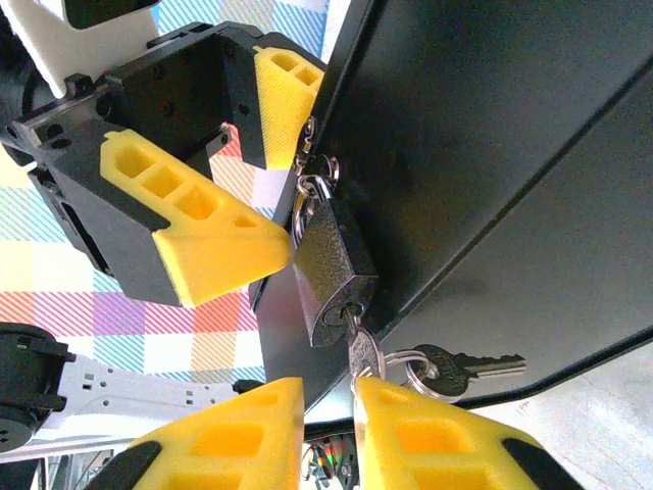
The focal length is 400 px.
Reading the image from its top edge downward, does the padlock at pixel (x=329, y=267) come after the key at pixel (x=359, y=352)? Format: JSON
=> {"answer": "no"}
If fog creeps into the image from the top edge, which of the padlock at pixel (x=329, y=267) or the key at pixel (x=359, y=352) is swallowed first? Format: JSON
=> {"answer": "the padlock"}
